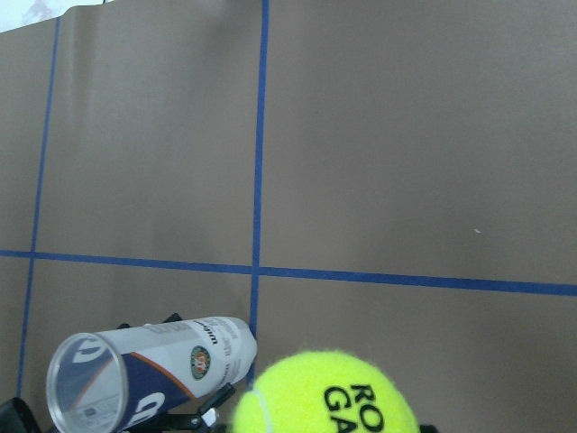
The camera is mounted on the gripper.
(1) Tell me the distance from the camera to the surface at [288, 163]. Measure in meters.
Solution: 0.499 m
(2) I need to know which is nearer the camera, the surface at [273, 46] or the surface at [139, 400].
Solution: the surface at [139, 400]
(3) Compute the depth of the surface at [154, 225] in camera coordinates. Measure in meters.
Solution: 0.576 m
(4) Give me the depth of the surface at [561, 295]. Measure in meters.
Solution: 0.368 m
